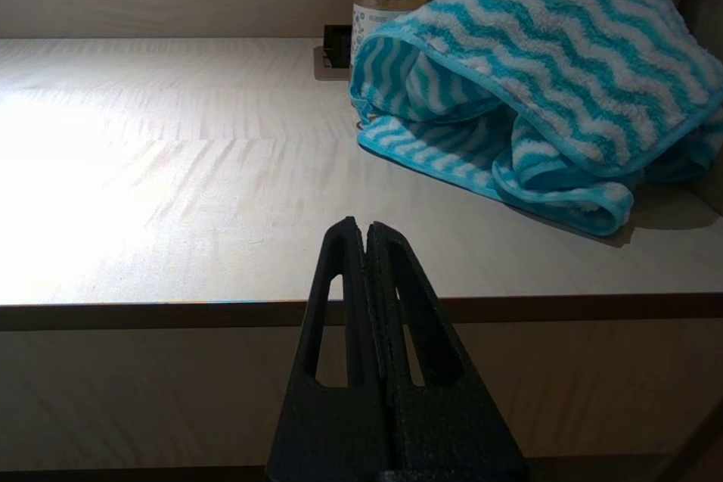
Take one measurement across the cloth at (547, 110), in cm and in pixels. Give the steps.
Real size ≈ 25.7 cm
Opposite edges: (358, 110), (722, 110)
Size in the image = 722 - 358 = 364 px
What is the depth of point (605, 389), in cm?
31.2
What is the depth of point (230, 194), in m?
0.349
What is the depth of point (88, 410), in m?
0.310
